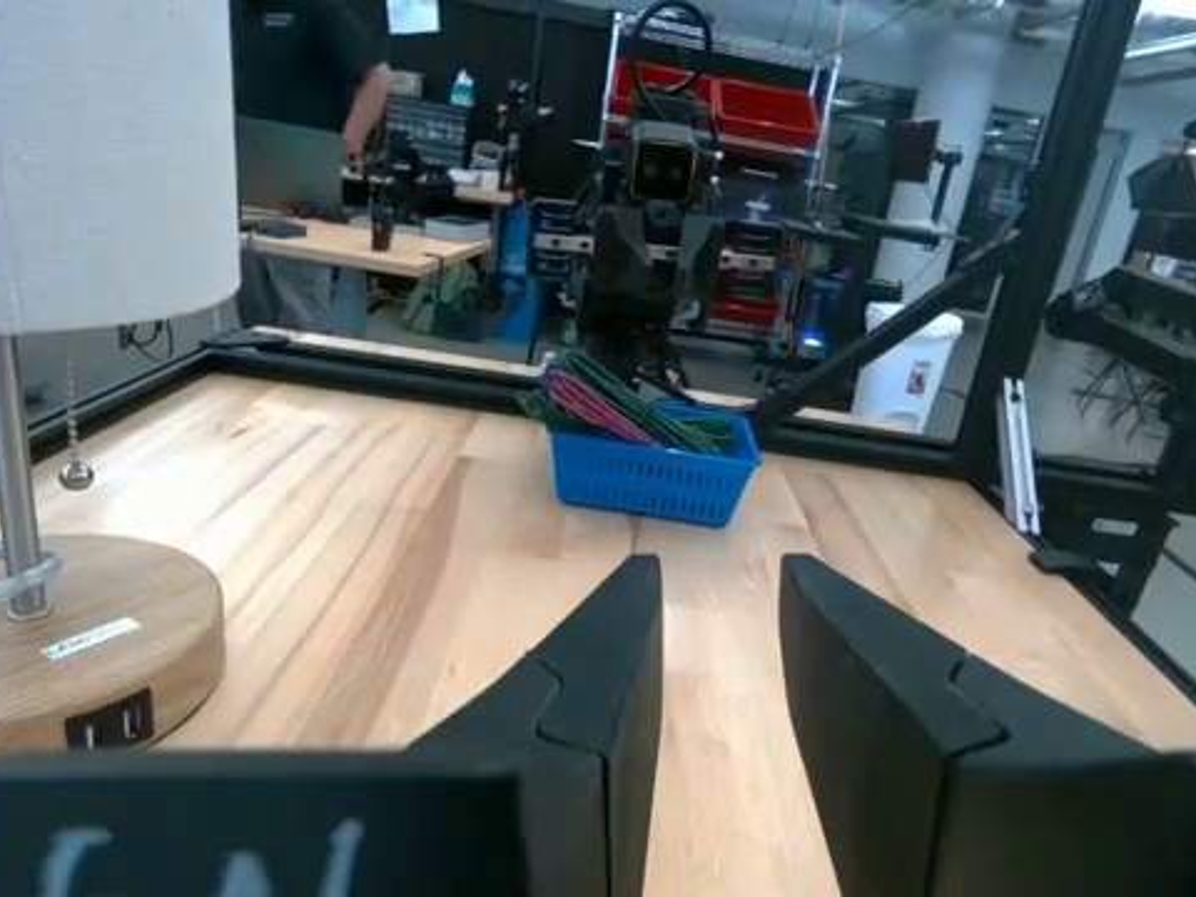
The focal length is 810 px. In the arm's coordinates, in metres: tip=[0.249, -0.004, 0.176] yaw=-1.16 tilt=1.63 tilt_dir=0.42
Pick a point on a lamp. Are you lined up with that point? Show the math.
Lamp: at (43, 145)
Going straight down, the gripper lands: below the image
Error right in the image ~ -0.188 m
Error up in the image ~ 0.133 m
Image right, in the arm's axes = (cos(yaw), sin(yaw)) = (cos(-1.16), sin(-1.16)) = (0.399, -0.917)
Image up, in the arm's axes = (-sin(yaw), cos(yaw)) = (0.917, 0.399)
Move = error right * image right + error up * image up = -0.188 * (0.399, -0.917) + 0.133 * (0.917, 0.399) = (0.047, 0.225) m
Goal = tip + move = (0.249, -0.004) + (0.047, 0.225) = (0.296, 0.221) m
Length of the move = sqrt(0.047**2 + 0.225**2) = 0.230 m
Lined up (within 0.02 m)? 0.230 >= 0.02, so no
